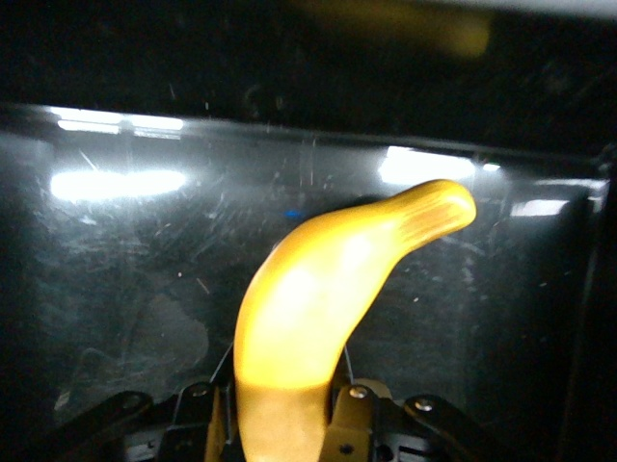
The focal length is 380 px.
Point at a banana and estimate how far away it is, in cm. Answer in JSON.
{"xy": [318, 283], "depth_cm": 11.0}
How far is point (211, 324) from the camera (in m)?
0.165
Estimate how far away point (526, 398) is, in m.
0.170
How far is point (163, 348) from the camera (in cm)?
16.6
